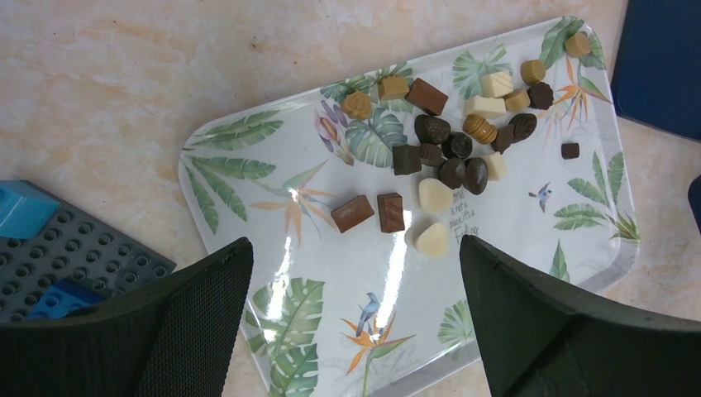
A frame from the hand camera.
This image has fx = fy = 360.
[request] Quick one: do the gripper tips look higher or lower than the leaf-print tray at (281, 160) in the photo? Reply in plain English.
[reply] In the photo, the gripper tips appear lower than the leaf-print tray at (281, 160).
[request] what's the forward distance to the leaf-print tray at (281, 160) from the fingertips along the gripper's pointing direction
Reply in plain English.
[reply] Along the tool axis, the leaf-print tray at (281, 160) sits beyond the tool tip by 14.8 cm.
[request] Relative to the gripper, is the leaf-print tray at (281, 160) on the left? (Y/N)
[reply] Y
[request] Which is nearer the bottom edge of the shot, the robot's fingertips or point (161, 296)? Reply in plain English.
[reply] Point (161, 296) is closer to the bottom edge than the robot's fingertips.
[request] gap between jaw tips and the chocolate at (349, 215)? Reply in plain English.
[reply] The separation between the fingertips and the chocolate at (349, 215) measures 16.7 cm.
